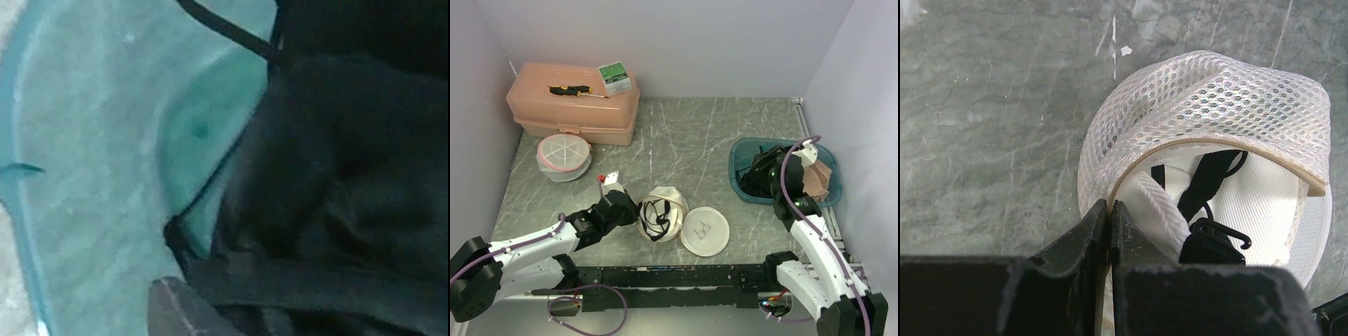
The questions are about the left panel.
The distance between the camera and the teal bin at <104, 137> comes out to 0.323 m.
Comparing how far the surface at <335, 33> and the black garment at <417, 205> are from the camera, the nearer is the black garment at <417, 205>.
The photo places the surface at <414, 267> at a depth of 0.242 m.
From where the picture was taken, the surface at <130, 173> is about 0.345 m away.
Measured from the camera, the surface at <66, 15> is 0.286 m away.
